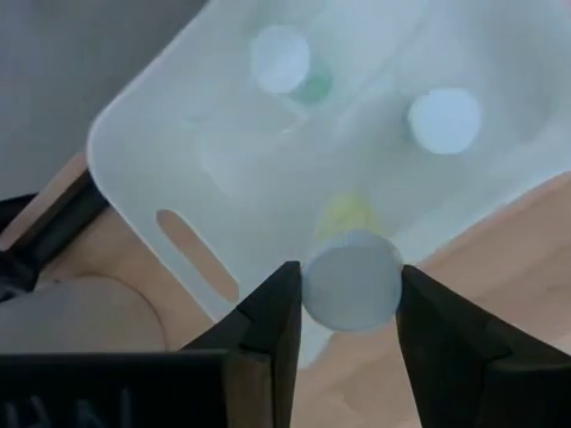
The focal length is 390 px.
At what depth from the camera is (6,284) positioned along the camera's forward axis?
262 millimetres

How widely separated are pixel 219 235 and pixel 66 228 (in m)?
0.117

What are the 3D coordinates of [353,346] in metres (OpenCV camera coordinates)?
(0.046, 0.089, 0.253)

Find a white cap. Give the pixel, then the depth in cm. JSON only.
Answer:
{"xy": [349, 279], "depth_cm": 9.2}

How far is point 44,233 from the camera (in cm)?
26.6

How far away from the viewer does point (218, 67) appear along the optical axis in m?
0.192

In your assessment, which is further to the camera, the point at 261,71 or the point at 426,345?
the point at 261,71

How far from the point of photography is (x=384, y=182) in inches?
8.74

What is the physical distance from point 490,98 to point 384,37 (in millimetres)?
66

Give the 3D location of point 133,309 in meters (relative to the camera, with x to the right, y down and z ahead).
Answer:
(-0.100, 0.064, 0.264)

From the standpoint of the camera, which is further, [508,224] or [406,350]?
[508,224]

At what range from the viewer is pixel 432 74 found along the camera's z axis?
7.95 inches

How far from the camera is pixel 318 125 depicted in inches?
8.77

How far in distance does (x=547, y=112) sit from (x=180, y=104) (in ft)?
0.632

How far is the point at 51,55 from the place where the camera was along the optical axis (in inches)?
46.33

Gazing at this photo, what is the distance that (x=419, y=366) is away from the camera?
8.0 cm

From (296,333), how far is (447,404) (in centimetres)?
3.1

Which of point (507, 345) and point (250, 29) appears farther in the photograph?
point (250, 29)
